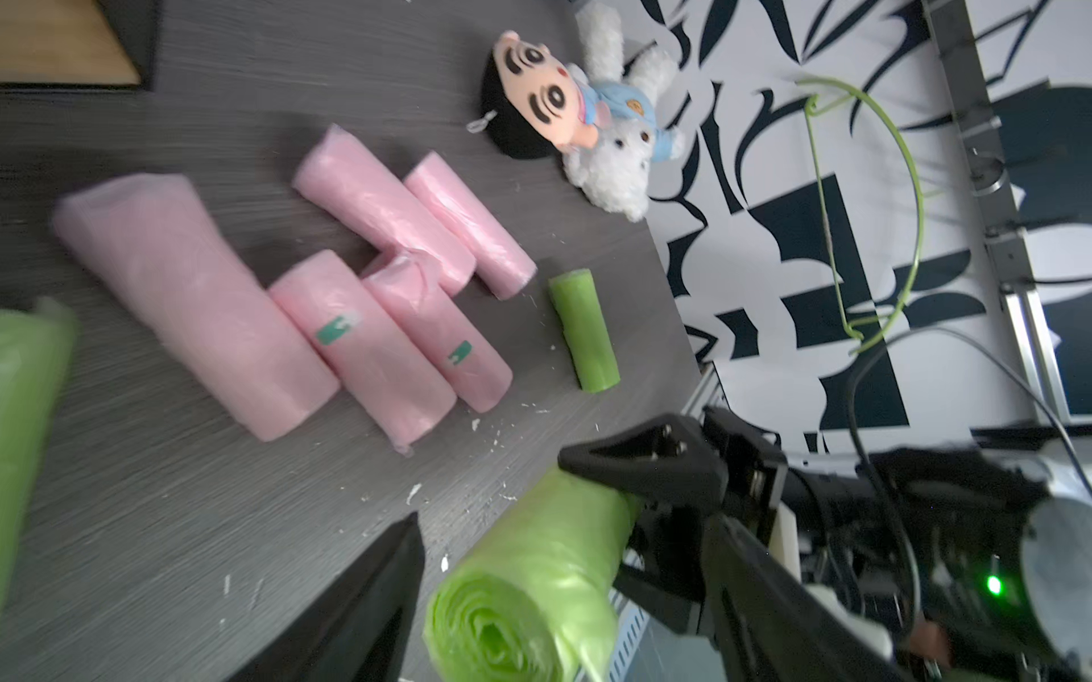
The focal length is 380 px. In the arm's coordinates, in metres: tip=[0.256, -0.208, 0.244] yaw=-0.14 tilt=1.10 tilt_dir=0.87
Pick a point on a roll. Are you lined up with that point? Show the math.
Roll: at (531, 579)
Going straight down, the gripper lands at: (296, 514)
Error right in the image: about 0.016 m
Error up in the image: about -0.012 m
Image right, in the arm's axes = (cos(yaw), sin(yaw)) = (cos(-0.14), sin(-0.14)) = (0.990, -0.140)
Image up, in the arm's axes = (-sin(yaw), cos(yaw)) = (0.140, 0.990)
Move = error right * image right + error up * image up = 0.016 * (0.990, -0.140) + (-0.012) * (0.140, 0.990) = (0.014, -0.014) m
New position = tip + move = (0.256, -0.208) + (0.014, -0.014) = (0.270, -0.222) m
Distance to move = sqrt(0.014^2 + (-0.014)^2) = 0.01980 m
Lined up (within 0.02 m)? 0.01980 < 0.02, so yes
